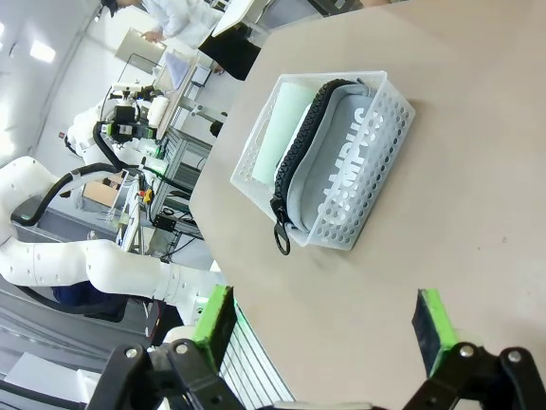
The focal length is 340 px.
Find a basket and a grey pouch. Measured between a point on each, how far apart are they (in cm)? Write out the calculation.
Basket: at (353, 187), depth ≈ 37.9 cm
Grey pouch: at (306, 168), depth ≈ 39.1 cm
Offset across the image ≈ 5.6 cm
Depth offset = 39.1 - 37.9 = 1.2 cm
Total distance = √(offset across the image² + depth offset²) = √(5.6² + 1.2²) = 5.7 cm
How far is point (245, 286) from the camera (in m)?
0.581
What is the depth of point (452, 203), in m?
0.320
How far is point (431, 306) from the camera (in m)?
0.117
